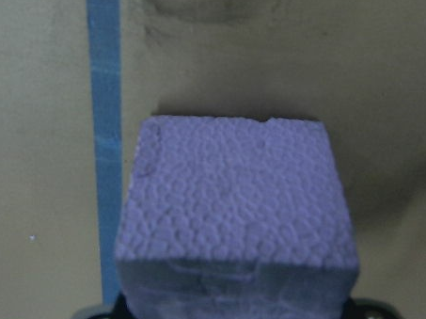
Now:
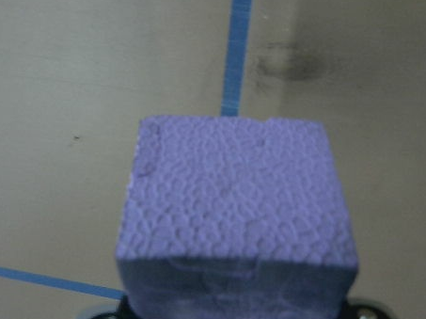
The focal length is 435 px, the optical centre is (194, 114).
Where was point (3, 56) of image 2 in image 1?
out of view
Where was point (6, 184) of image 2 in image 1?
out of view
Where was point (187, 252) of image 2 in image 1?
moved
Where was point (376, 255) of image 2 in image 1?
hidden
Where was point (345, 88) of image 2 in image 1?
[300, 37]
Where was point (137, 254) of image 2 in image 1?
moved
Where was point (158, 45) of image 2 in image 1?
out of view
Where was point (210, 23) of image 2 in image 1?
out of view
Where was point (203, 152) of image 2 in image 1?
moved
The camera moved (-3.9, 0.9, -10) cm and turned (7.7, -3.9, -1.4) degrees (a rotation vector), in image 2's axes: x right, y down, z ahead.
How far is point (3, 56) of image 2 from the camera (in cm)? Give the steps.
Same point in image 1: out of view, so can't triangulate
Depth ≈ 25.4 cm
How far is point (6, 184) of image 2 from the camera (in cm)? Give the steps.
Same point in image 1: out of view, so can't triangulate
Depth ≈ 29.6 cm
